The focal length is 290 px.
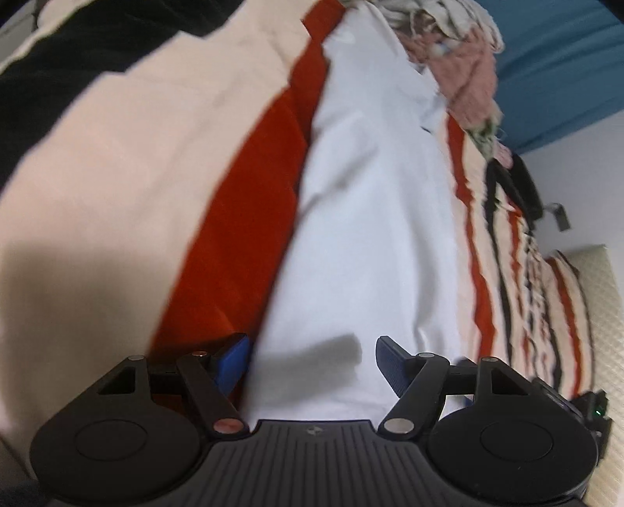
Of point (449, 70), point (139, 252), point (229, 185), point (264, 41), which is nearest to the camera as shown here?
point (139, 252)

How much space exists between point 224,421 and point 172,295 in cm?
8.5

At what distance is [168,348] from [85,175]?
9.3cm

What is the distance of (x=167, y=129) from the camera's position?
0.136 meters

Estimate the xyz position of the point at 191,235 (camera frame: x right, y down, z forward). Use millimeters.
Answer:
(-64, -19, 140)

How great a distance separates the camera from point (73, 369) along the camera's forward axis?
0.288 ft

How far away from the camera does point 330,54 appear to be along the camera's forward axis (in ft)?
0.941

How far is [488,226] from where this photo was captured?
23.83 inches

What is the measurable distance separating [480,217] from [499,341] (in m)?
0.280

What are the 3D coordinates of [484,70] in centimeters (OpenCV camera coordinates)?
(70.8, -85.6, 85.0)

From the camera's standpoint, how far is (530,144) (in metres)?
1.609

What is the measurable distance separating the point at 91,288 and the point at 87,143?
0.235 feet

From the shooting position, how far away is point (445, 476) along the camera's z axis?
4.3 centimetres

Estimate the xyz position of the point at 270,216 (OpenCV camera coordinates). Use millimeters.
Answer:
(-28, -35, 175)

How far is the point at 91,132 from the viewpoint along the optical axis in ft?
0.331

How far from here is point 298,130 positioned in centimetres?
21.0

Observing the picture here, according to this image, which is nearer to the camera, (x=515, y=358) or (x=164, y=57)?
(x=164, y=57)

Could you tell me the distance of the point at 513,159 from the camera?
1651mm

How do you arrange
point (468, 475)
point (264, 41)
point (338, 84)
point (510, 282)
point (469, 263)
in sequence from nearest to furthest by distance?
point (468, 475), point (264, 41), point (338, 84), point (469, 263), point (510, 282)

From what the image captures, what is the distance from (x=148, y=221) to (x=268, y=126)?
11.4 centimetres

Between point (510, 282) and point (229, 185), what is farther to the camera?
point (510, 282)

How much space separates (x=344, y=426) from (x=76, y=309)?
118mm

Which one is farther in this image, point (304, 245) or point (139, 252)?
point (304, 245)
